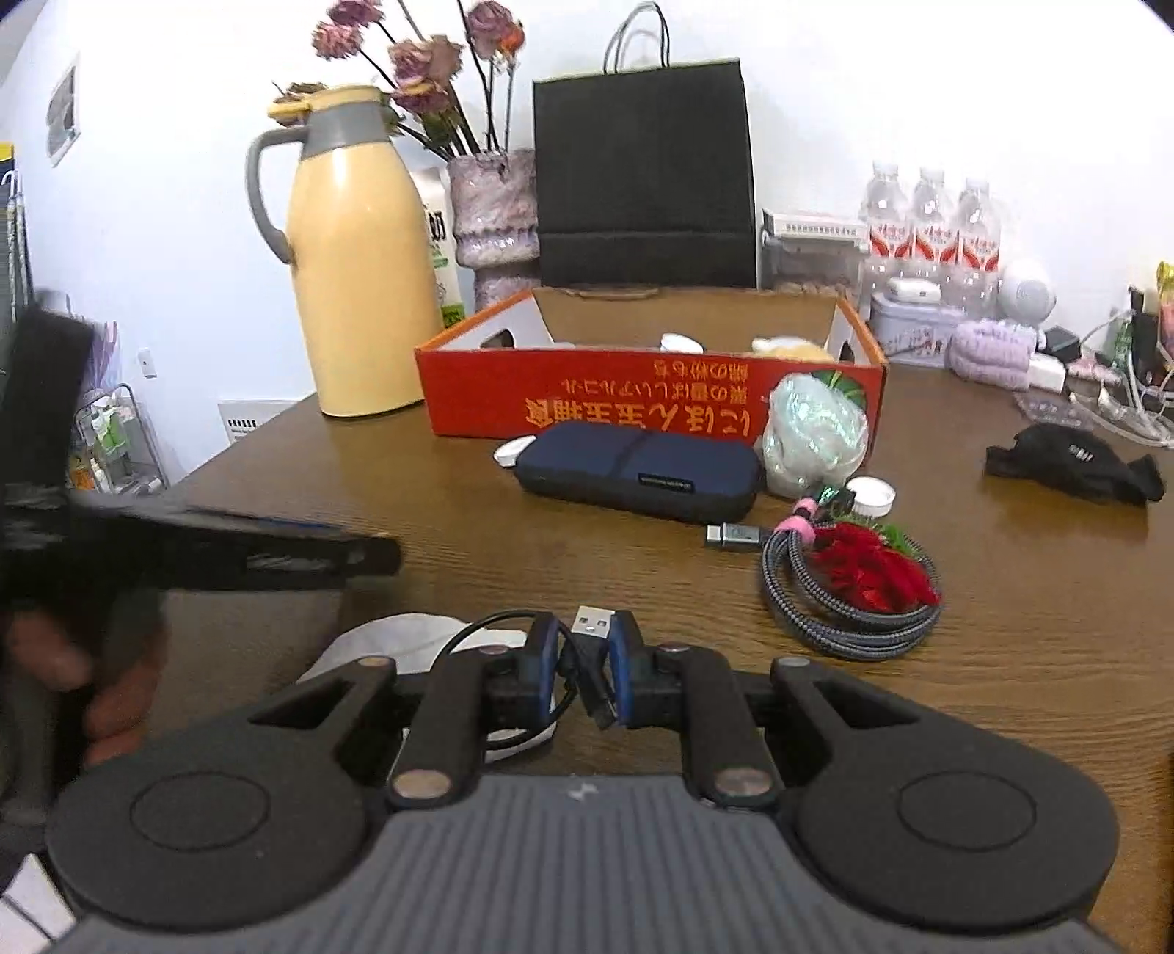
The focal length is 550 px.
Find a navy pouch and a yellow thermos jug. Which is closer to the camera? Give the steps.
Navy pouch: at (638, 470), depth ≈ 29.4 cm
Yellow thermos jug: at (360, 257), depth ≈ 40.5 cm
Compare the depths: 29.4 < 40.5
Closer: navy pouch
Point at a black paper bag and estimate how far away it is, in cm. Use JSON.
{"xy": [646, 175], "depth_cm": 52.7}
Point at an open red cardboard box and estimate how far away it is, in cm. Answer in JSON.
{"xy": [646, 400], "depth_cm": 34.8}
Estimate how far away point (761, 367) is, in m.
0.312
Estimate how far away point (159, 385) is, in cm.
120.2
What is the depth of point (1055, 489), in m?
0.281
